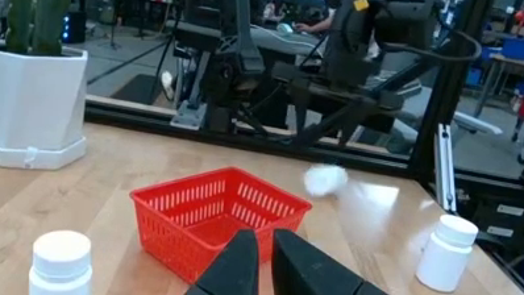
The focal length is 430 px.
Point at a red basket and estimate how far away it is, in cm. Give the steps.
Pixel: (196, 208)
Endpoints: (141, 242), (303, 201)
Span in the image = sqrt((303 - 141)^2 + (242 - 201)^2) = 167 px
True span: about 17.0 cm
Depth = focal length * true span / span in the image = 430 * 17.0 / 167 = 43.8 cm
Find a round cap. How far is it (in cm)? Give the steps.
Pixel: (62, 246)
Endpoints: (33, 254), (90, 254)
Span in the image = 90 - 33 = 57 px
True span: about 3.4 cm
Depth = focal length * true span / span in the image = 430 * 3.4 / 57 = 25.6 cm
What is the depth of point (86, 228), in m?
0.43
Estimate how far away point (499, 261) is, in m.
0.52
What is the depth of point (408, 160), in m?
0.75
